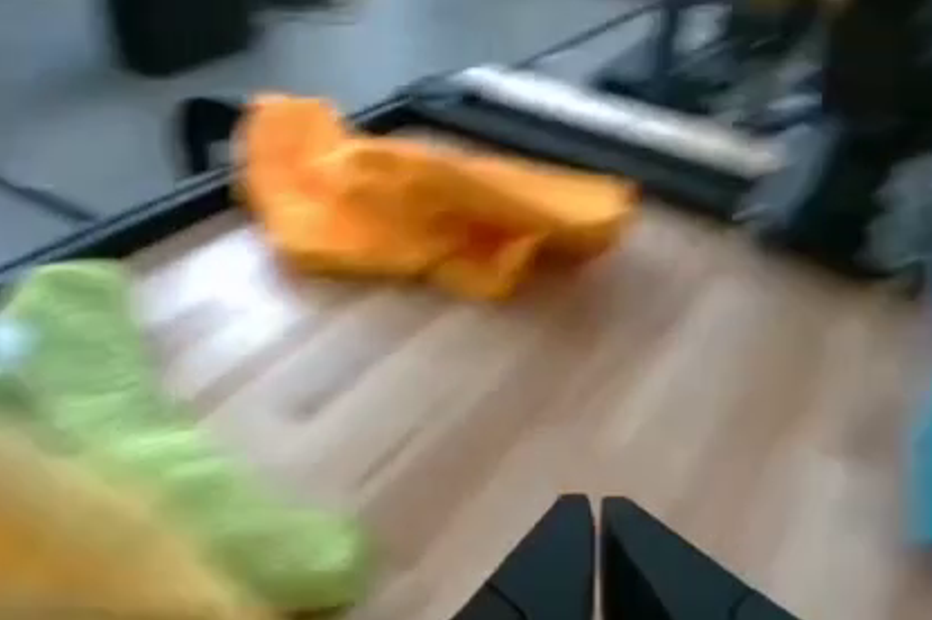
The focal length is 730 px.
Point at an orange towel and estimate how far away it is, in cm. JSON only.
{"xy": [378, 207], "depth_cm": 42.9}
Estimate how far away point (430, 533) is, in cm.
30.7
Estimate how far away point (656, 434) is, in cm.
36.5
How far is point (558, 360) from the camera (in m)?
0.402
